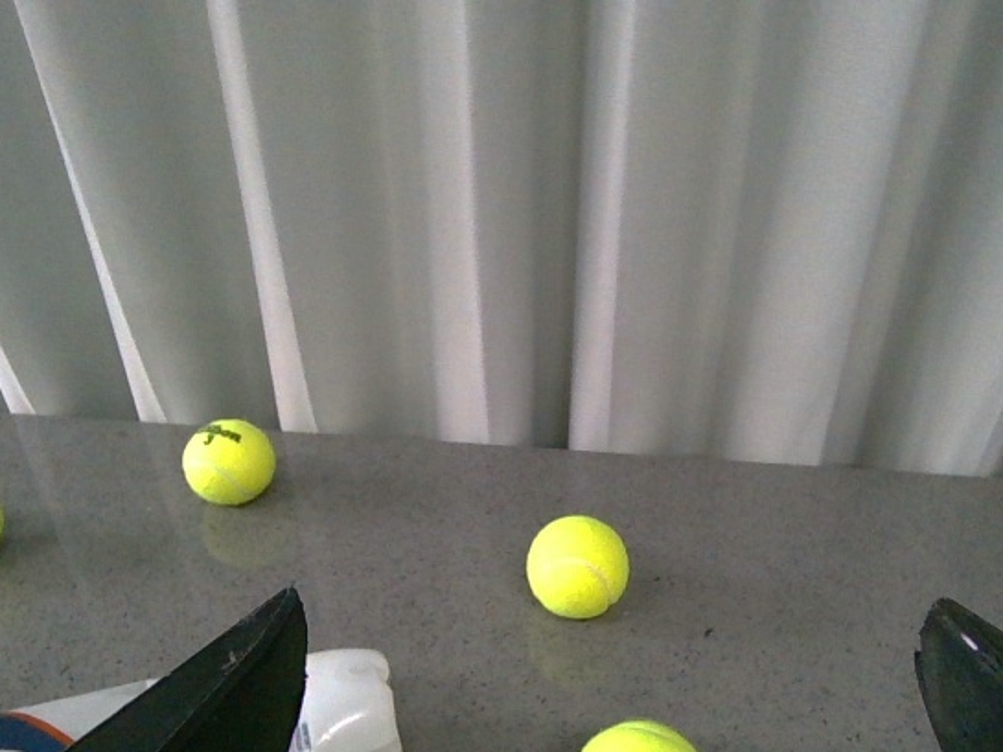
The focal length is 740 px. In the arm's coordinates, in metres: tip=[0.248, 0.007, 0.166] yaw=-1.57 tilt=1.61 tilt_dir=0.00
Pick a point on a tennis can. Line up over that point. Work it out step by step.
Tennis can: pixel (334, 738)
Going straight down, the gripper lands: below the image
Error right in the image ≈ -0.111 m
Error up in the image ≈ 0.166 m
Image right, in the arm's axes = (cos(yaw), sin(yaw)) = (cos(-1.57), sin(-1.57)) = (0.001, -1.000)
Image up, in the arm's axes = (-sin(yaw), cos(yaw)) = (1.000, 0.001)
Move = error right · image right + error up · image up = -0.111 · (0.001, -1.000) + 0.166 · (1.000, 0.001) = (0.166, 0.111) m
New position = tip + move = (0.248, 0.007) + (0.166, 0.111) = (0.414, 0.118) m
Distance to move = √(0.166² + 0.111²) = 0.200 m
Lined up already (within 0.02 m)? 0.200 ≥ 0.02, so no
